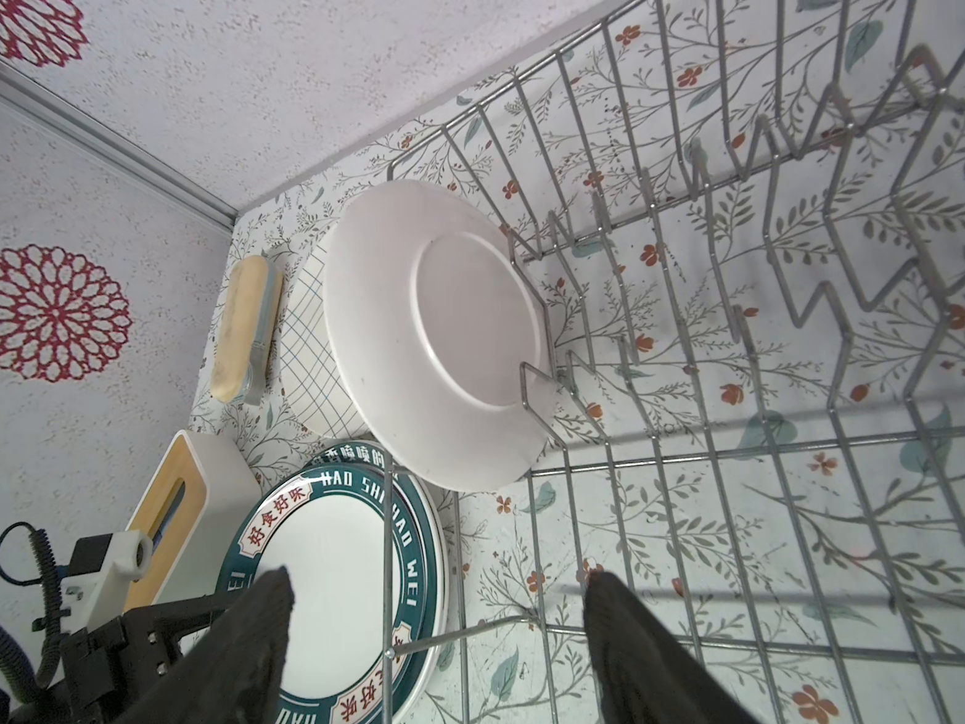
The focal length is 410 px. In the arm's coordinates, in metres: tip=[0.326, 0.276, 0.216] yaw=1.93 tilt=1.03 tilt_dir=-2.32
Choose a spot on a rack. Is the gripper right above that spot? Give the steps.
Rack: at (750, 448)
Spot straight below the gripper: (637, 566)
Gap right in the picture ~ 0.068 m
Gap up in the picture ~ 0.054 m
Picture right, in the arm's axes = (cos(yaw), sin(yaw)) = (cos(1.93), sin(1.93)) = (-0.352, 0.936)
Picture up, in the arm's axes = (-sin(yaw), cos(yaw)) = (-0.936, -0.352)
Move = gap right * picture right + gap up * picture up = 0.068 * (-0.352, 0.936) + 0.054 * (-0.936, -0.352) = (-0.074, 0.045) m
New position = tip + move = (0.326, 0.276) + (-0.074, 0.045) = (0.252, 0.321) m
Length of the move = sqrt((-0.074)**2 + 0.045**2) = 0.087 m
Lined up (within 0.02 m)? 0.087 >= 0.02, so no
